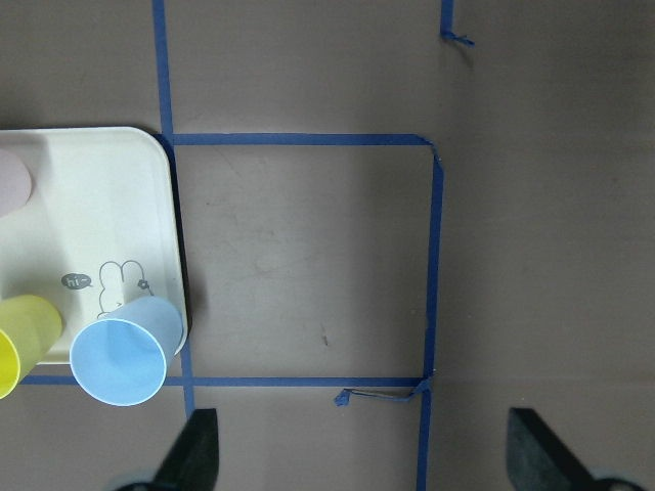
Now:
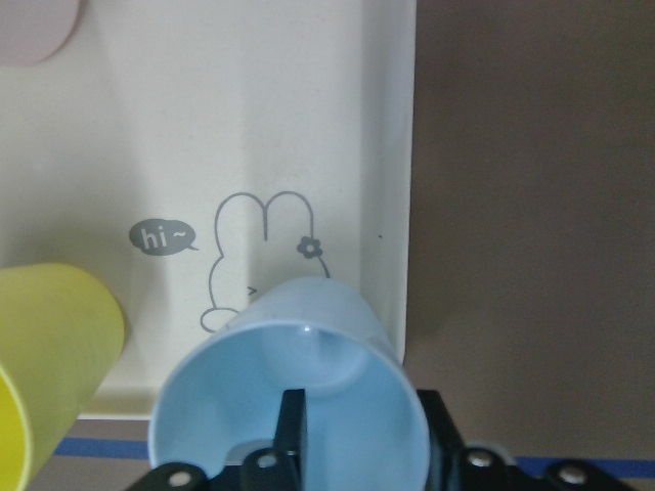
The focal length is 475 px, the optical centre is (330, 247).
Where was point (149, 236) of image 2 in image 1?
[70, 281]
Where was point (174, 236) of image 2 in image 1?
[81, 281]
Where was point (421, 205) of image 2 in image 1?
[191, 264]
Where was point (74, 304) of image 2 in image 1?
[36, 314]
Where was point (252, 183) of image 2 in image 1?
[114, 257]
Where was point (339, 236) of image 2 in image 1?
[156, 279]
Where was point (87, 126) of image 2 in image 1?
[39, 235]
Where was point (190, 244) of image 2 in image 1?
[89, 284]
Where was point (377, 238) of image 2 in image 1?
[172, 279]
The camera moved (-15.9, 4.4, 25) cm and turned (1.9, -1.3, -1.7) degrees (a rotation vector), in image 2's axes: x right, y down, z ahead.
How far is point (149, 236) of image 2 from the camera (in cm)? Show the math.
Same point in image 1: (70, 281)
Lens distortion: small
Corrected for the turn = (70, 281) rotated by (-1.9, 1.3, 1.7) degrees = (82, 289)
Disparity in x = 82 - 149 = -67 px
Pixels from centre = 82 - 330 = -248 px
Depth = (focal length * move right - pixels from centre * move ahead) / disparity = (475 * (-15.9) - (-248) * 25) / (-67) = (-7552.5 - (-6200)) / (-67) = -1352.5 / (-67) = 20.2 cm
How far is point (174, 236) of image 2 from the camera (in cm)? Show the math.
Same point in image 1: (81, 281)
Lens distortion: small
Corrected for the turn = (81, 281) rotated by (-1.9, 1.3, 1.7) degrees = (93, 289)
Disparity in x = 93 - 174 = -81 px
Pixels from centre = 93 - 330 = -237 px
Depth = (focal length * move right - pixels from centre * move ahead) / disparity = (475 * (-15.9) - (-237) * 25) / (-81) = (-7552.5 - (-5925)) / (-81) = -1627.5 / (-81) = 20.1 cm
